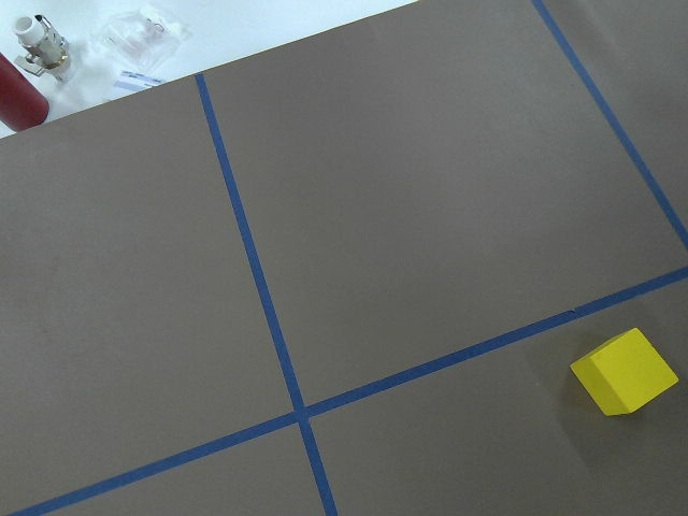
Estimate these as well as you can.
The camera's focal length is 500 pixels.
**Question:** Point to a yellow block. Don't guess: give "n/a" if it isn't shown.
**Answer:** x=624, y=371

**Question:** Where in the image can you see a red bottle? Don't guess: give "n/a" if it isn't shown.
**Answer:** x=22, y=87

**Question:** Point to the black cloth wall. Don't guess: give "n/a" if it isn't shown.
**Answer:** n/a

